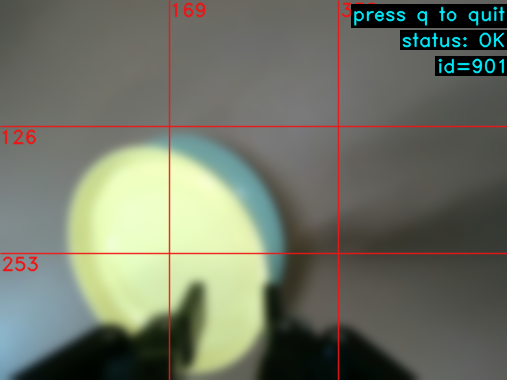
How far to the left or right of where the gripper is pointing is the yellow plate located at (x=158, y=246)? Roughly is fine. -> 69 mm to the left.
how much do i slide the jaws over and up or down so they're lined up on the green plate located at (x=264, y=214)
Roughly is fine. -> 18 mm to the right and 35 mm up.
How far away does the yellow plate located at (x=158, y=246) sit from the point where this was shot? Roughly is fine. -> 256 mm.
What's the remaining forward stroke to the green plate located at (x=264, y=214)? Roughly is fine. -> 67 mm.
